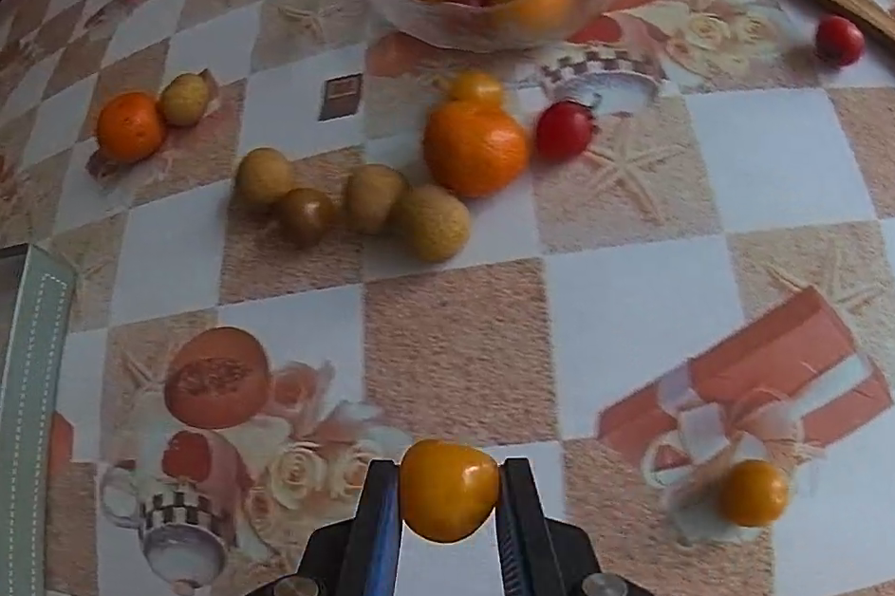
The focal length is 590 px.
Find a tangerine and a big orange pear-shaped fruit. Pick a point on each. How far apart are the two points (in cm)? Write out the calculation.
Tangerine: at (129, 128), depth ≈ 24.4 cm
Big orange pear-shaped fruit: at (451, 483), depth ≈ 10.6 cm
Difference in the image plane ≈ 20.1 cm
Depth difference = 24.4 − 10.6 = 13.8 cm
Distance = √(difference in the image plane² + depth difference²) = √(20.1² + 13.8²) = 24.4 cm
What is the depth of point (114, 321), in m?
0.241
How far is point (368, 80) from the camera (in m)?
0.243
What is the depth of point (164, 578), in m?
0.198
